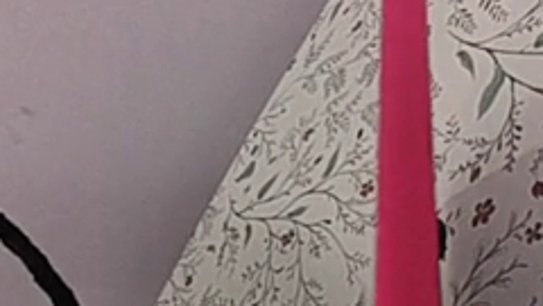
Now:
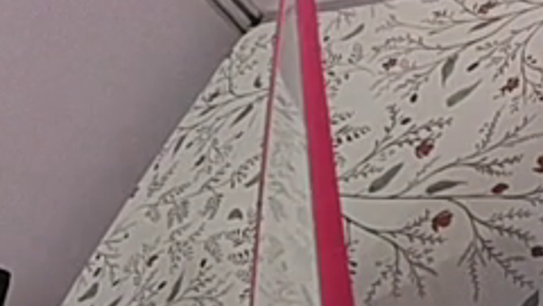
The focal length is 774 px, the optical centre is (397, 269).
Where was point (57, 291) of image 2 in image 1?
[214, 172]
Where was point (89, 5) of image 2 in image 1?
out of view
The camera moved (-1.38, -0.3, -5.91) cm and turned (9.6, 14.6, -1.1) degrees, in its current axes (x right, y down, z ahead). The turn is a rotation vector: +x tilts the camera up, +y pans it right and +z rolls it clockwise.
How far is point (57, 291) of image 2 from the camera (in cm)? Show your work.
In image 1: (214, 172)
Lens distortion: too large to triangulate
Estimated depth ≈ 79.3 cm
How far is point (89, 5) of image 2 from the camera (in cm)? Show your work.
In image 1: out of view, so can't triangulate
Estimated depth ≈ 77.3 cm
